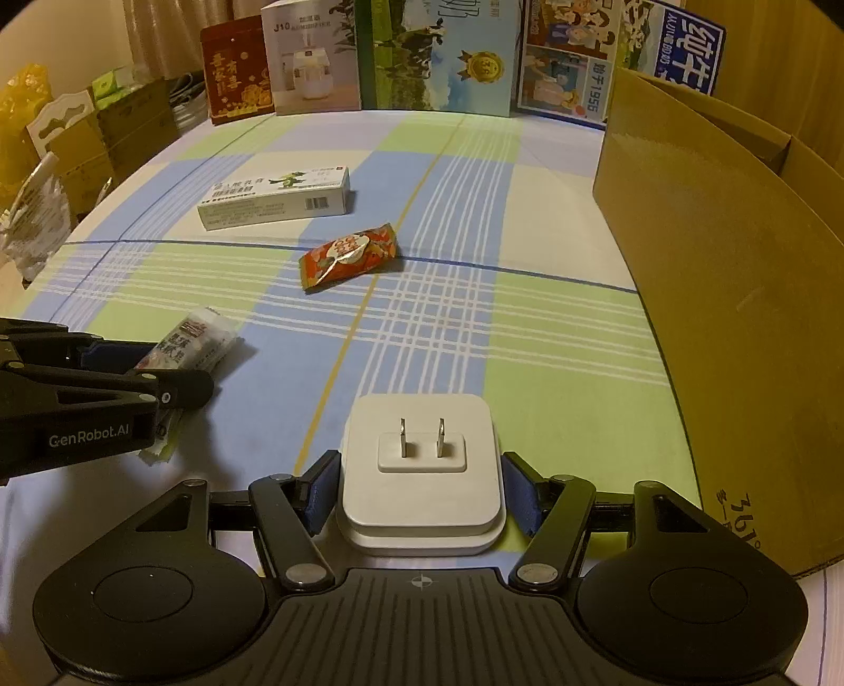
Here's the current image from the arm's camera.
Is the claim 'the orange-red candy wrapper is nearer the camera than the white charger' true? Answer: no
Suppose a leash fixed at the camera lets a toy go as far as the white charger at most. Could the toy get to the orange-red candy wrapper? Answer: no
